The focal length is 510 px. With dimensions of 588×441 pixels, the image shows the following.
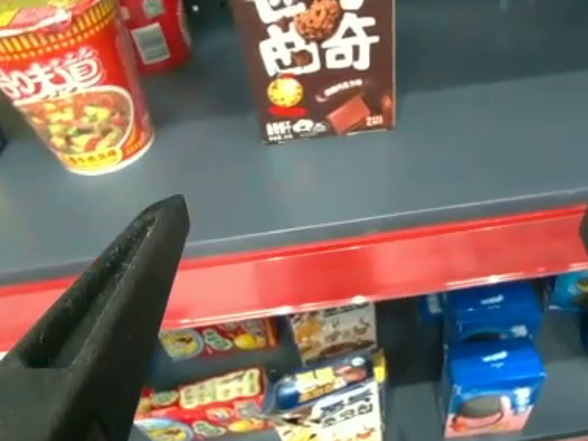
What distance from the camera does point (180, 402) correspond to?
60.1cm

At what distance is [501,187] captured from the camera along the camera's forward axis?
0.291m

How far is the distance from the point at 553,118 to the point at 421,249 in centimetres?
13.9

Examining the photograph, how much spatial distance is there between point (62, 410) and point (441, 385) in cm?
59.9

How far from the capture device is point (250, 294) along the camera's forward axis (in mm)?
295

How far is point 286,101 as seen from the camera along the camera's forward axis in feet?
1.049

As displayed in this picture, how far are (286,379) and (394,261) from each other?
0.935 feet

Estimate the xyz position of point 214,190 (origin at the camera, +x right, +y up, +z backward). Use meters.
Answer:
(-0.047, 0.018, -0.320)

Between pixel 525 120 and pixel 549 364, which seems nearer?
pixel 525 120

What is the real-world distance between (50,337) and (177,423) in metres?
0.581

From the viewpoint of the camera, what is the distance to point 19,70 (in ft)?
0.935

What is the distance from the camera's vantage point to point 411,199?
293 millimetres

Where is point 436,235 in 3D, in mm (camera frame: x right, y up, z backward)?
(81, -8, -283)

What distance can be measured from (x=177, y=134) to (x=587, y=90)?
28.8 centimetres

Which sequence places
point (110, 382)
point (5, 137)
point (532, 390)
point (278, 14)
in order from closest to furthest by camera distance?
point (110, 382), point (278, 14), point (5, 137), point (532, 390)

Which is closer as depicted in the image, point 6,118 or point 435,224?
point 435,224

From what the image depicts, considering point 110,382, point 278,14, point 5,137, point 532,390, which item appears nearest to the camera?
point 110,382

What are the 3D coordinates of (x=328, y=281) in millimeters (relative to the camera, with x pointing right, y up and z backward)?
(21, -35, -293)

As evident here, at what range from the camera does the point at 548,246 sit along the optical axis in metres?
0.288

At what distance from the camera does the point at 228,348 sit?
716 millimetres

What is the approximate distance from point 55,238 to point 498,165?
0.875 ft

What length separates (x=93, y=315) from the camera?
0.302 feet

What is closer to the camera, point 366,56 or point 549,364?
point 366,56
